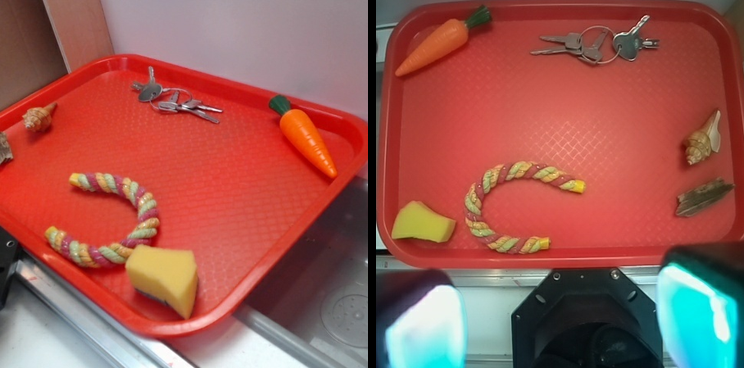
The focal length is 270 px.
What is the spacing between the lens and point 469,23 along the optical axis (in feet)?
1.012

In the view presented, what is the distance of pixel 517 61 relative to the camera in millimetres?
317

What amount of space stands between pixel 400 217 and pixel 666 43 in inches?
14.35

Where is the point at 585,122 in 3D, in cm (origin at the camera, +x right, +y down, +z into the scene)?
(2.9, -7.0, 30.8)

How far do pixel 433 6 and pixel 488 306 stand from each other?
0.362m

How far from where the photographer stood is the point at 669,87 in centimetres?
31.3

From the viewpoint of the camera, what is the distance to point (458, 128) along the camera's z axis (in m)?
0.307

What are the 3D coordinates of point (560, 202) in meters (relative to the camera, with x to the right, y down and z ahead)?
(0.000, 0.020, 0.296)

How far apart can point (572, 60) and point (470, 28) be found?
12.5 cm

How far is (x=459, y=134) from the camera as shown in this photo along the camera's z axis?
306mm

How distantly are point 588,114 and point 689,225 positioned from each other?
169 mm

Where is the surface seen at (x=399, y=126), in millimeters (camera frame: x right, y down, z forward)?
(-185, -66, 306)

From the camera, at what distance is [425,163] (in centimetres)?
30.2

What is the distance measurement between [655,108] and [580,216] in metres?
0.152

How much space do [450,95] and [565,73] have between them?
137 mm

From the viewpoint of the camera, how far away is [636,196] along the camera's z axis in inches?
11.71

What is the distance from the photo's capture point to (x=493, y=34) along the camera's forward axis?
32.1cm

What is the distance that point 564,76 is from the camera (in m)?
0.315
